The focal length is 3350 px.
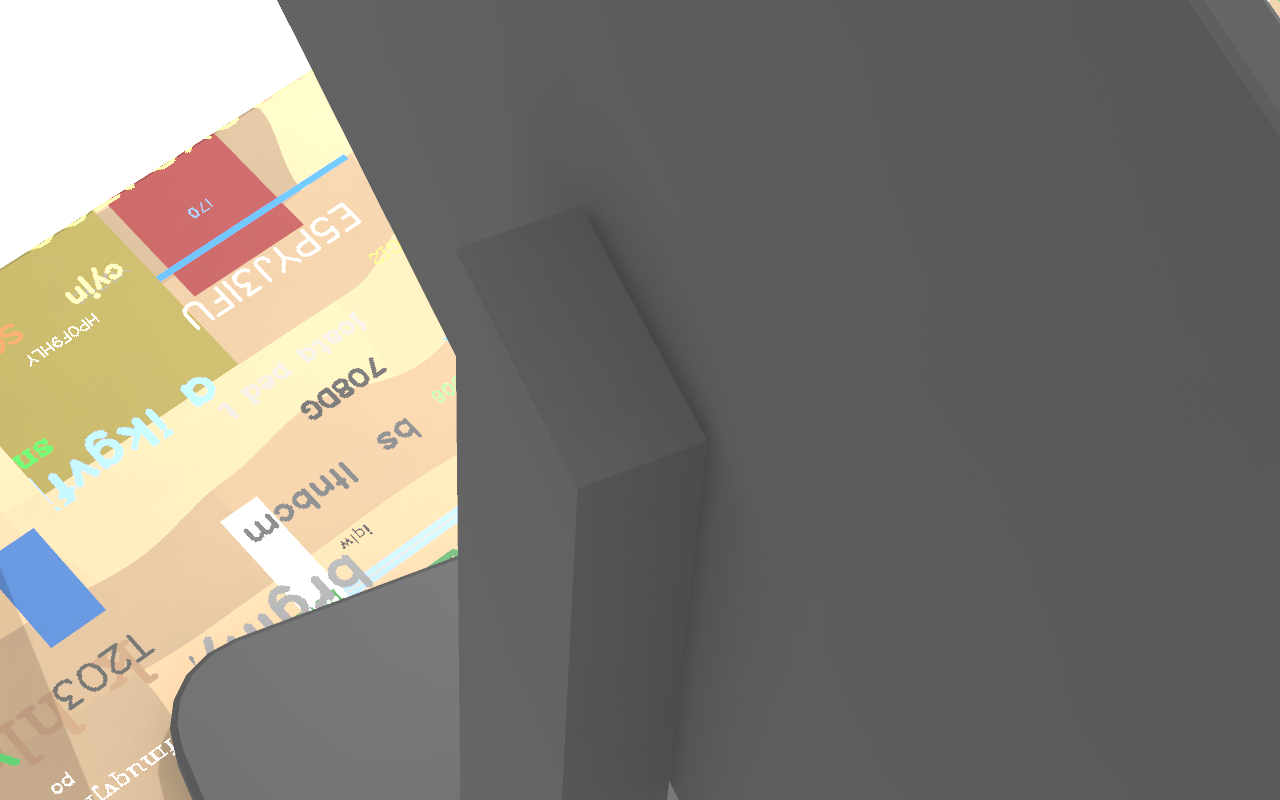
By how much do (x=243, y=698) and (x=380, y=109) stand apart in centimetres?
18.3

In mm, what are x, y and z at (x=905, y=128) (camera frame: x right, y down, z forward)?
(36, -37, 452)

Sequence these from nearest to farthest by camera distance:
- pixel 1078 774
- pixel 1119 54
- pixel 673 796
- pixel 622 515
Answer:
pixel 1119 54
pixel 1078 774
pixel 622 515
pixel 673 796

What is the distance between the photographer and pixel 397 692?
2.832ft

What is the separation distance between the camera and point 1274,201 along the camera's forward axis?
0.358 metres

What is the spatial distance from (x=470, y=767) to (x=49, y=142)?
4.541 feet

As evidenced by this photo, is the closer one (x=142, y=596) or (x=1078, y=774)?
(x=1078, y=774)

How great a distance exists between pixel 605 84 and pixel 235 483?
351mm

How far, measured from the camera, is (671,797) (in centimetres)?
85.1

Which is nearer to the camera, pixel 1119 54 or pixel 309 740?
pixel 1119 54

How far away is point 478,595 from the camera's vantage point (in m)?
0.700

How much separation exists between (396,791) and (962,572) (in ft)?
1.245

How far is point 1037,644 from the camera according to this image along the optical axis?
473mm

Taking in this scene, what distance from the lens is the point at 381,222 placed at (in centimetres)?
95.3

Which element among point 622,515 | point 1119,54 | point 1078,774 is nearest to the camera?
point 1119,54

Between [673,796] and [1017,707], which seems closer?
[1017,707]

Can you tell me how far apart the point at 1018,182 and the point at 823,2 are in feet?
0.184

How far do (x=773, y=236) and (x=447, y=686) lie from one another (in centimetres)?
36.4

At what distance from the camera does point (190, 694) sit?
860 millimetres

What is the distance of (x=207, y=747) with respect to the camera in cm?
85.3

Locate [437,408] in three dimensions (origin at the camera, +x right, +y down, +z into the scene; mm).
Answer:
(-56, 2, 921)

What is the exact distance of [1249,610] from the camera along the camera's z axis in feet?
1.314

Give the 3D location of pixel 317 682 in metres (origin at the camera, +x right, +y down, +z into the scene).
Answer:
(-0.083, 0.073, 0.864)
